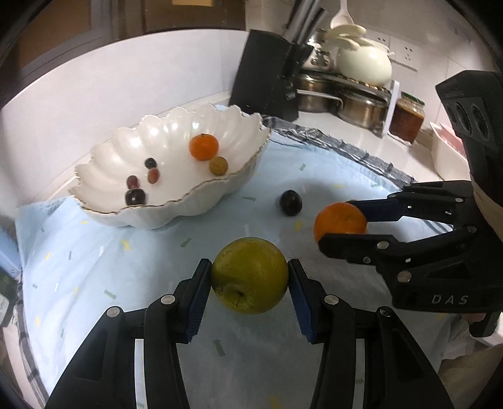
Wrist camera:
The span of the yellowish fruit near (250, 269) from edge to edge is 45mm.
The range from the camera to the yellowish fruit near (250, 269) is 100mm.
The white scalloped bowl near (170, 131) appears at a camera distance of 324mm.
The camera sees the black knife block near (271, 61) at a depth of 305mm.
